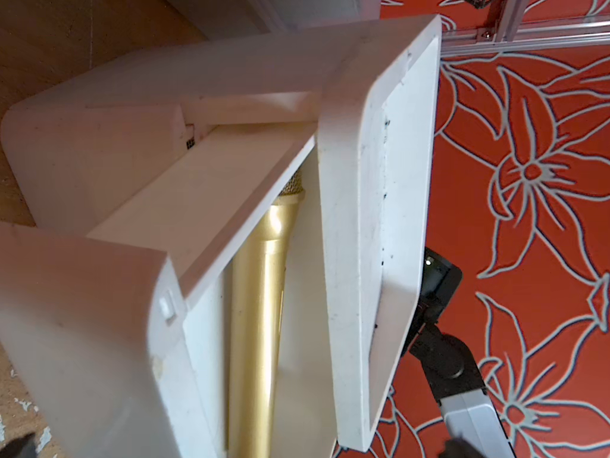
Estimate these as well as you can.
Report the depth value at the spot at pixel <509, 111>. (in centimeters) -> 84.0 centimeters
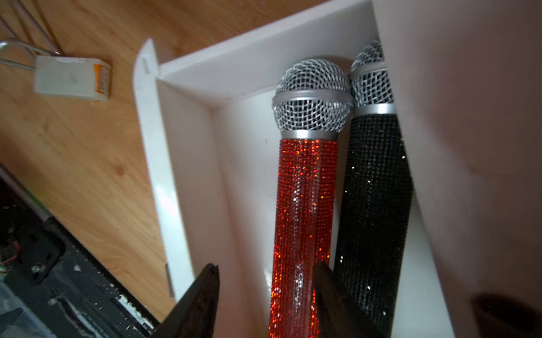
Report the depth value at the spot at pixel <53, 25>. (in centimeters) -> 27.3 centimeters
